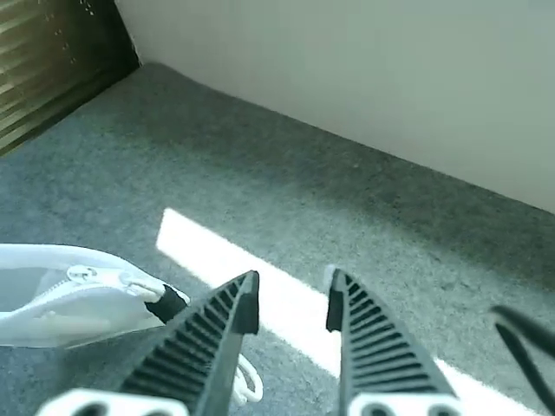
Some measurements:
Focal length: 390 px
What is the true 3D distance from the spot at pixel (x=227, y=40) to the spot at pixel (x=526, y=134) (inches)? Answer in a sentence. A string stretched from the spot at pixel (x=227, y=40) to the spot at pixel (x=526, y=134) would measure 15 in.
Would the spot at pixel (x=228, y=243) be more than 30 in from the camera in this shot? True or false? false
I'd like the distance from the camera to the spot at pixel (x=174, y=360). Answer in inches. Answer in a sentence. In this image, the depth of the spot at pixel (x=174, y=360) is roughly 3 in.
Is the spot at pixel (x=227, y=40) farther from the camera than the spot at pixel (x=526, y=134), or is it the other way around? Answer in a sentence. Measured from the camera, the farther of the spot at pixel (x=227, y=40) and the spot at pixel (x=526, y=134) is the spot at pixel (x=227, y=40).
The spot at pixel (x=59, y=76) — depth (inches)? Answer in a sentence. The scene depth at the spot at pixel (x=59, y=76) is 24 in.
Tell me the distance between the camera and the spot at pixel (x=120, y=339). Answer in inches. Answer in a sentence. The estimated depth of the spot at pixel (x=120, y=339) from the camera is 15 in.
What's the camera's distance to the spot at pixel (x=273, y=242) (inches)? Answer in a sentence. The estimated depth of the spot at pixel (x=273, y=242) from the camera is 17 in.
